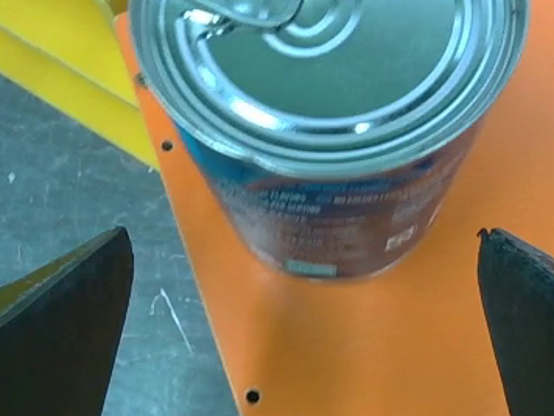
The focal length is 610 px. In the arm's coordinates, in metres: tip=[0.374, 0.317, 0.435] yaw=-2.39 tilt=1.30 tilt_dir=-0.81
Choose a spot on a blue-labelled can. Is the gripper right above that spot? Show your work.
Blue-labelled can: pixel (333, 53)
Where the gripper would land: (312, 308)
Error right in the image ≈ 0.008 m
Error up in the image ≈ 0.032 m
Image right, in the arm's axes = (cos(yaw), sin(yaw)) = (cos(-2.39), sin(-2.39)) = (-0.731, -0.683)
Image up, in the arm's axes = (-sin(yaw), cos(yaw)) = (0.683, -0.731)
Move = error right · image right + error up · image up = 0.008 · (-0.731, -0.683) + 0.032 · (0.683, -0.731) = (0.016, -0.029) m
New position = tip + move = (0.374, 0.317) + (0.016, -0.029) = (0.390, 0.288) m
Distance to move = √(0.016² + (-0.029)²) = 0.033 m
Lined up (within 0.02 m)? 0.033 ≥ 0.02, so no
